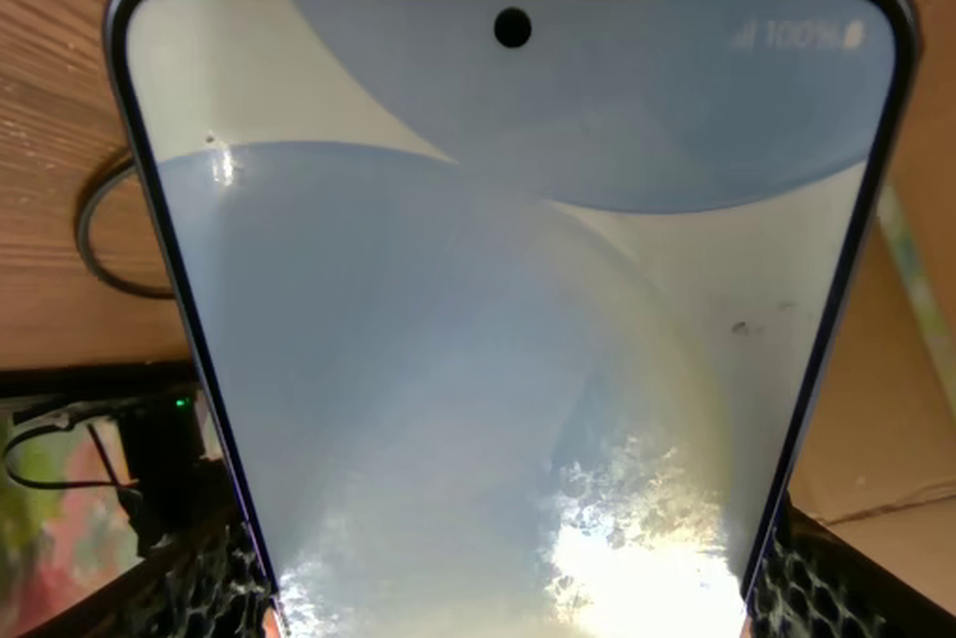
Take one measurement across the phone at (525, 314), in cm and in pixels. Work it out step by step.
True size ≈ 7.5 cm
Edge pixels: (183, 314), (838, 314)
Apparent size = 838 - 183 = 655 px
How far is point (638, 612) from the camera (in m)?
0.10
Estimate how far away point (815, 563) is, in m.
0.07
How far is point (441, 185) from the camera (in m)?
0.06
